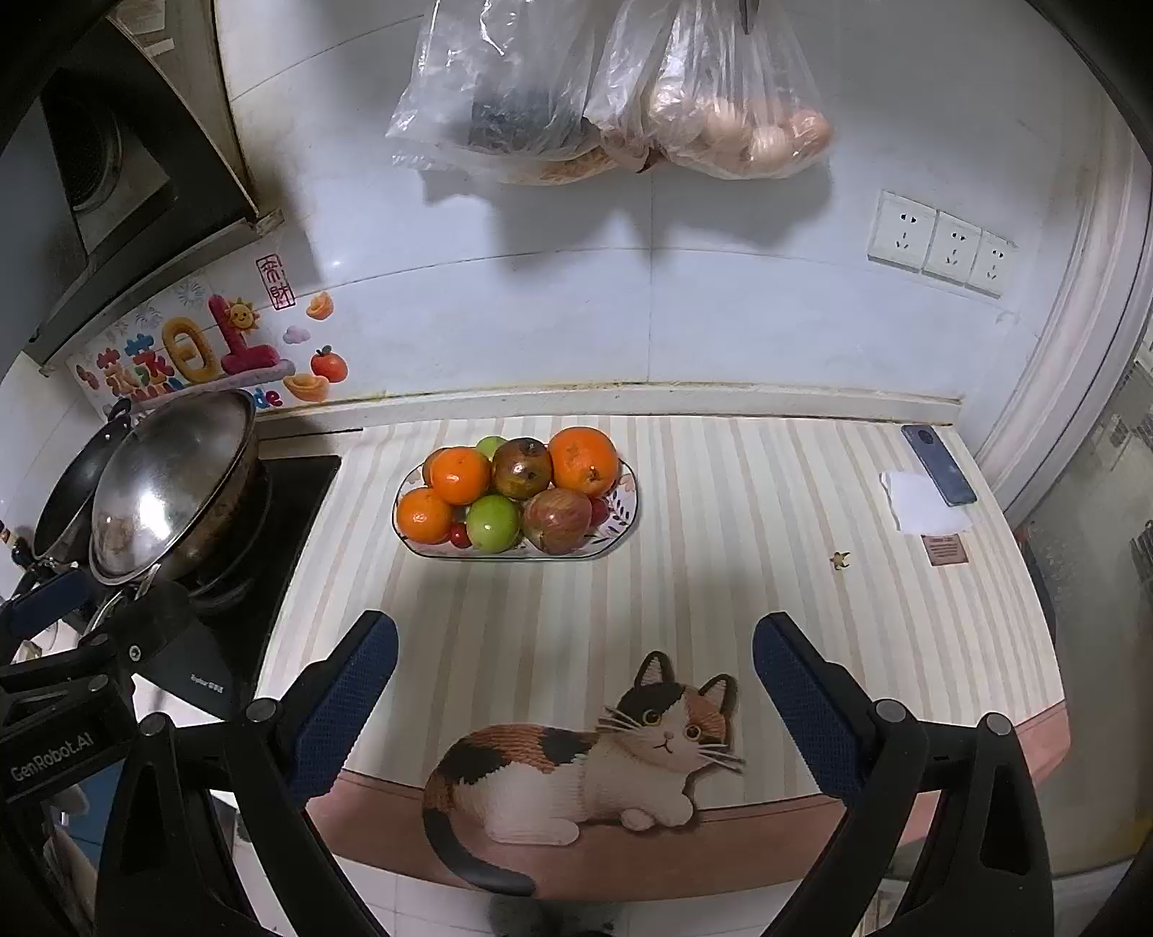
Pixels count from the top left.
1. Mirror this picture across its horizontal midline: is the phone now left or right of centre?
right
2. Tap the phone on its left side, camera view. Does the phone end up farther or closer, relative to the green apple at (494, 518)?
farther
